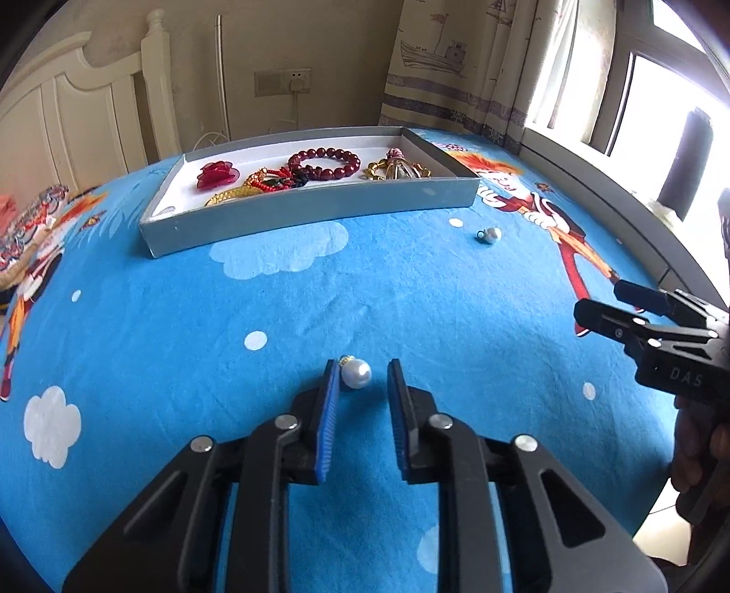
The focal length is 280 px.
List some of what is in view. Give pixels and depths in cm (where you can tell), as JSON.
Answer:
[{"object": "grey tray", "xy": [320, 208], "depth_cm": 20.0}, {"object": "white headboard", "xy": [82, 114]}, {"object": "red bead bracelet", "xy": [325, 162]}, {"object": "white pearl pendant", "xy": [356, 373], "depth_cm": 12.1}]

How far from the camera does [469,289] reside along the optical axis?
6.87 inches

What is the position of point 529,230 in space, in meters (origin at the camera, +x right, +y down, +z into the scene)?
(0.163, -0.069, 0.235)

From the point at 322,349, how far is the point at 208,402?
0.211 feet

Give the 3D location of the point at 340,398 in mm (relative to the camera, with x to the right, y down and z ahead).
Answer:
(-11, 45, 123)

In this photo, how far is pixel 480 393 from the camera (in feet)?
0.419

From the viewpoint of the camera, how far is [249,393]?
12.0 cm

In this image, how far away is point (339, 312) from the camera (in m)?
0.156

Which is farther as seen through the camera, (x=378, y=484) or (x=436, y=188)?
(x=436, y=188)

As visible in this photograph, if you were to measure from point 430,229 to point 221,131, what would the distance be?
76.5cm

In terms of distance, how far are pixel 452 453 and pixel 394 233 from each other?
17.0 centimetres

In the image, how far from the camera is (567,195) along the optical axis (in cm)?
33.3

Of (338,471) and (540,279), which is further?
(540,279)

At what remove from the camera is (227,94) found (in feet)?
1.986

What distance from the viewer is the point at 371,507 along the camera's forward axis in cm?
9.1

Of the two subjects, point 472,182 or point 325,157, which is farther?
point 325,157

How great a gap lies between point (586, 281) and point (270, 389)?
0.262 m

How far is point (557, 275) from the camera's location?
19.4 centimetres
